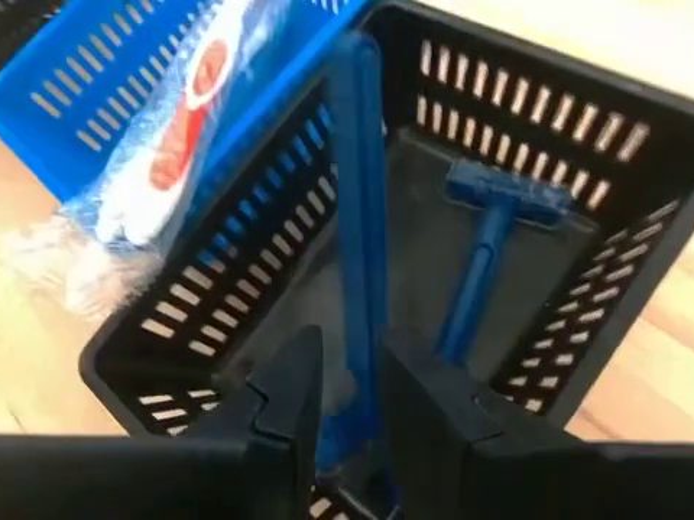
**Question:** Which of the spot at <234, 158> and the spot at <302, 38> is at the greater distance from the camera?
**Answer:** That would be the spot at <302, 38>.

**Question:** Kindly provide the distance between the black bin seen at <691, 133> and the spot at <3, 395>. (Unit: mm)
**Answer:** Straight line: 266 mm.

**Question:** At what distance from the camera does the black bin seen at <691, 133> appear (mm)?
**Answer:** Roughly 125 mm.

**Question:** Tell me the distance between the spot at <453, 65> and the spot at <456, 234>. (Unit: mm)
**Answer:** I'd say 59 mm.

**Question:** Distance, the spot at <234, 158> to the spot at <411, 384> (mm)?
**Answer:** Best guess: 95 mm.

